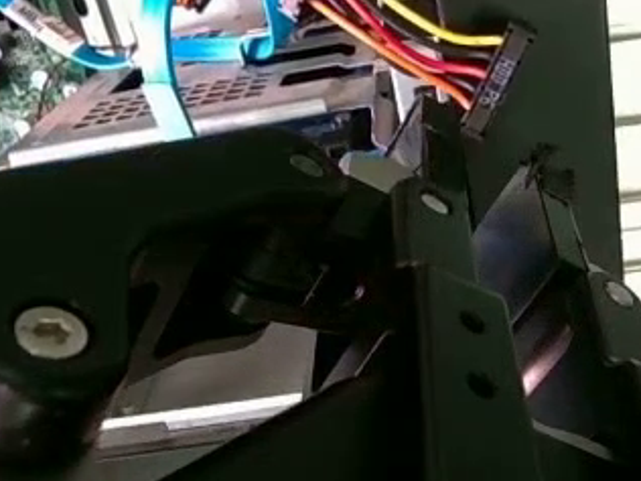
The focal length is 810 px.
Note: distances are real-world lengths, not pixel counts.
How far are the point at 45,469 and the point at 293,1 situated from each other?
0.427 ft

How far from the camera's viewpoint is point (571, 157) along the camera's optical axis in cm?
19.0

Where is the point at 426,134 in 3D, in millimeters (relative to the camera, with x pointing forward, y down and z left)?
(145, -19, -20)

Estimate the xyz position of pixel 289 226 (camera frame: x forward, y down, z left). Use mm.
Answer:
(107, -2, 4)

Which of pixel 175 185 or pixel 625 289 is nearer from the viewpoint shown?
pixel 175 185

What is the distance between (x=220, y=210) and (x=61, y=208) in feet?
0.061

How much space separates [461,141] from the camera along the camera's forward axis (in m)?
0.148

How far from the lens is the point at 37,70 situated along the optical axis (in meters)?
0.364

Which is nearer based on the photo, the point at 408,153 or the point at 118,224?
the point at 118,224

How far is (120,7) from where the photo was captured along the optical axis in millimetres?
361

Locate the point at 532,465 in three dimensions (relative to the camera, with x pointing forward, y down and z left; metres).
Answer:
(0.075, 0.022, -0.020)

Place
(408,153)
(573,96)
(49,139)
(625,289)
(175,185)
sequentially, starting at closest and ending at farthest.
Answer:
(175,185)
(625,289)
(408,153)
(573,96)
(49,139)

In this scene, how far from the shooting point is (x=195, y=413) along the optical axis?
0.246 meters

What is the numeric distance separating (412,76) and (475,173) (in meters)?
0.032

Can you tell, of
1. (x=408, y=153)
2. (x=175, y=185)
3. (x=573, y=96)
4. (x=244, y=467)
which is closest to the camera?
(x=244, y=467)

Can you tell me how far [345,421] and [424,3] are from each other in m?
0.125

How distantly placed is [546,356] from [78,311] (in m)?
0.073

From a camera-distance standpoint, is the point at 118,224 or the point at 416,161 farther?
the point at 416,161

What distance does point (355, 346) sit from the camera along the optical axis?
108 millimetres

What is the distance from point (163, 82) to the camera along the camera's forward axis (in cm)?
19.6

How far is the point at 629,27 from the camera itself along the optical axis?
0.349 metres

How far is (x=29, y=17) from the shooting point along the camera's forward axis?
0.303 meters

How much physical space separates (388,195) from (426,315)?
0.120 ft
